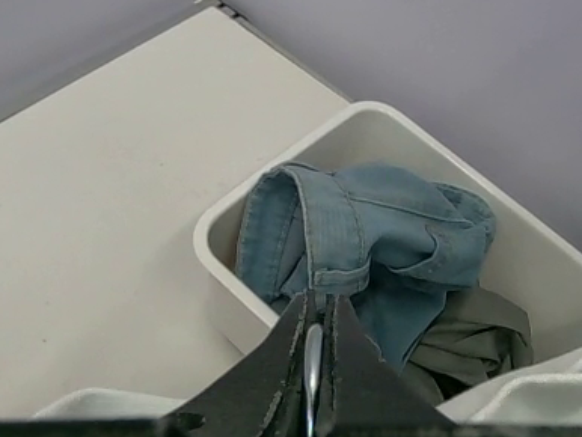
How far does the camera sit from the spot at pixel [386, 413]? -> 7.6 cm
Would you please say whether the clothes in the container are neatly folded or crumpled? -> Crumpled in a loose heap
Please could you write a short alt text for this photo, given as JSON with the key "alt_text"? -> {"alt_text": "A robot gripper above an open container of crumpled clothes on a table"}
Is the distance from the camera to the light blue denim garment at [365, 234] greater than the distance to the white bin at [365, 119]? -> no
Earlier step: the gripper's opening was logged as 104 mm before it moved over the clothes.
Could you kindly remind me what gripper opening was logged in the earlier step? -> The gripper opening was logged as 104 mm.
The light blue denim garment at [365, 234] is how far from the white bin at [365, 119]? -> 22.3 cm
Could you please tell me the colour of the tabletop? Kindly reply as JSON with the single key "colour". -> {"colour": "white"}
